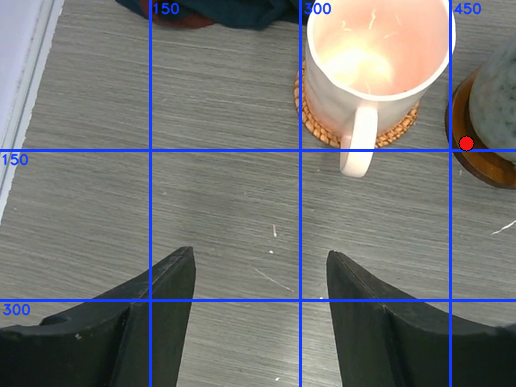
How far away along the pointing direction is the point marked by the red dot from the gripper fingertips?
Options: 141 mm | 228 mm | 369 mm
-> 141 mm
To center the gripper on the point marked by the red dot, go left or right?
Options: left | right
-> right
